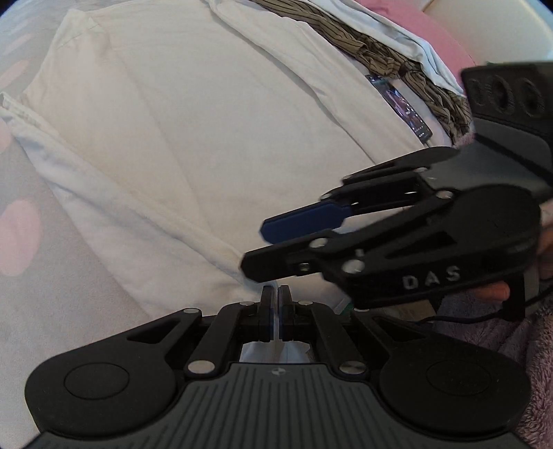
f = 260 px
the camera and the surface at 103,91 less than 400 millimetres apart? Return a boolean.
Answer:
true
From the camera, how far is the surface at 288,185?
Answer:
approximately 252 millimetres
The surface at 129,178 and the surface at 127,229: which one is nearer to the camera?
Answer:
the surface at 127,229
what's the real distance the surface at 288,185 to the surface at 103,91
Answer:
approximately 245 millimetres
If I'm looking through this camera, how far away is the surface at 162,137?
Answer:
approximately 223 millimetres
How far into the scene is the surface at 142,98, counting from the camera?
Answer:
approximately 230 millimetres
